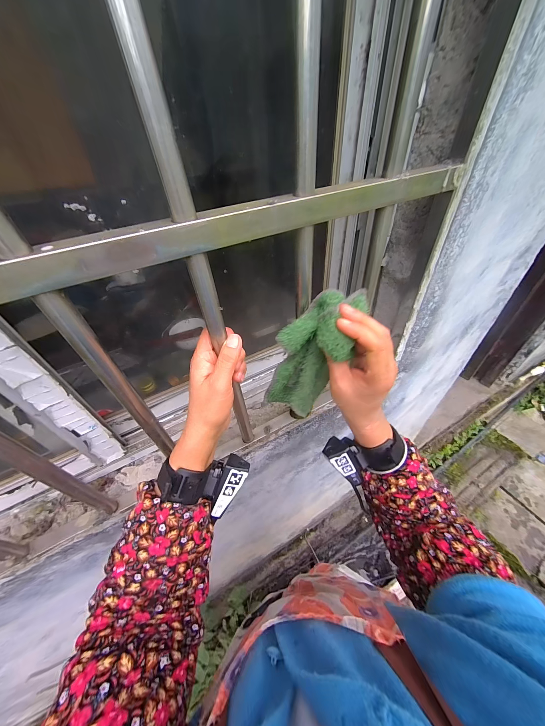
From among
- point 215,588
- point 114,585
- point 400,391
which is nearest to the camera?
point 114,585

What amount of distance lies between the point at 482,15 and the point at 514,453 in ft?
6.037

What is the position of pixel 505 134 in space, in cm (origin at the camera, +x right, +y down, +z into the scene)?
(26.5, -26.0, 28.4)

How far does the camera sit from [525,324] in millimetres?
1197

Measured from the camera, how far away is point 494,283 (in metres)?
0.523

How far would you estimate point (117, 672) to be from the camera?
0.650 feet

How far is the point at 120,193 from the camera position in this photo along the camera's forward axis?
254mm

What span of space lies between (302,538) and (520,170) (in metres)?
1.369

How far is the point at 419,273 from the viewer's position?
37.6 cm

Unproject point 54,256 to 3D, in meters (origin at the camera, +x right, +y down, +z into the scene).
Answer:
(-0.136, -0.066, 0.155)

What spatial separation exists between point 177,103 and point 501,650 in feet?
1.664

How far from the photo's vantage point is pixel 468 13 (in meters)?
0.247

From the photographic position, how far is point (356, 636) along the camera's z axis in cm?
21.6

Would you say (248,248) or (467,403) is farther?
(467,403)

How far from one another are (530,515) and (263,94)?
1960 millimetres

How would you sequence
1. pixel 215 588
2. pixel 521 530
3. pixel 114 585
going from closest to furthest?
1. pixel 114 585
2. pixel 215 588
3. pixel 521 530

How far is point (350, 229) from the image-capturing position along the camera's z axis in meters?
0.407

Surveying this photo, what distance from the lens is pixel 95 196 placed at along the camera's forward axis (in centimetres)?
24.7

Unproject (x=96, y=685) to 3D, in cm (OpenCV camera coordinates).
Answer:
(-13.4, 24.7, 19.0)

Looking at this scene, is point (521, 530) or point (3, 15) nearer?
point (3, 15)

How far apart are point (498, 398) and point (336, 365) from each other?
1.780 m

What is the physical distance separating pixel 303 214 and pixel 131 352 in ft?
2.991
